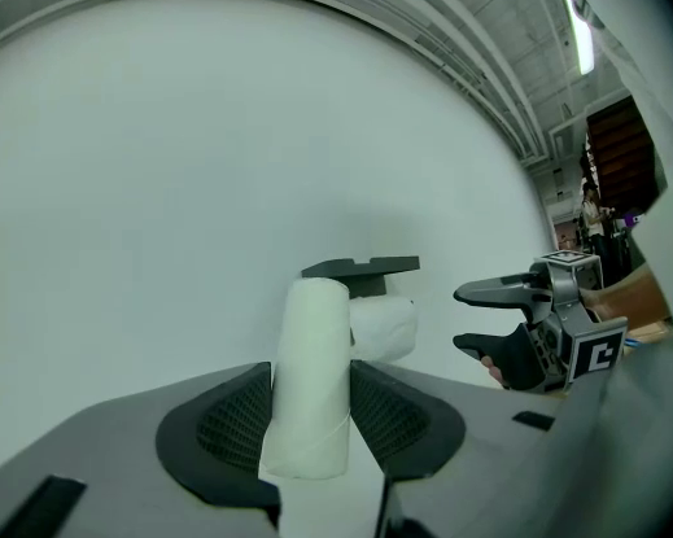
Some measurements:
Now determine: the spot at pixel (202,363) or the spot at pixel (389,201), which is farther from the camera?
the spot at pixel (389,201)
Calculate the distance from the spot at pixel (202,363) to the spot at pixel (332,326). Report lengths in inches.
9.0 inches
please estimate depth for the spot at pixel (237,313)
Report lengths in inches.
9.9 inches
